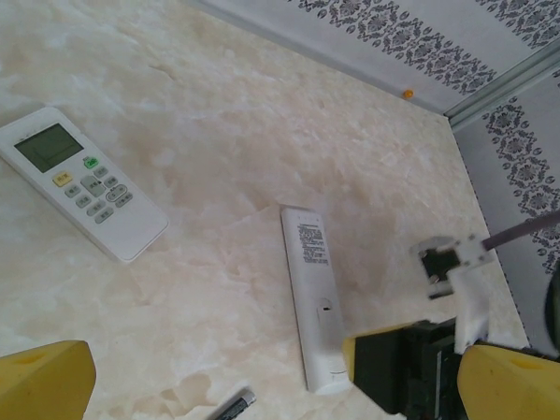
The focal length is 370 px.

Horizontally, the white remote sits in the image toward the left.
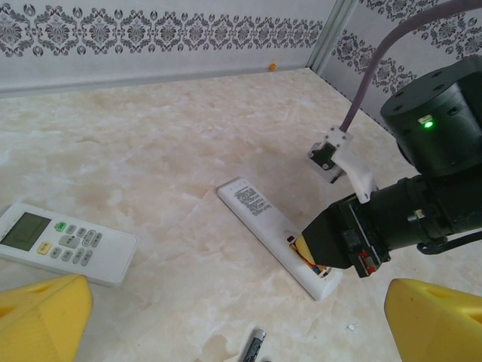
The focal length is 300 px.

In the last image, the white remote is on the left.
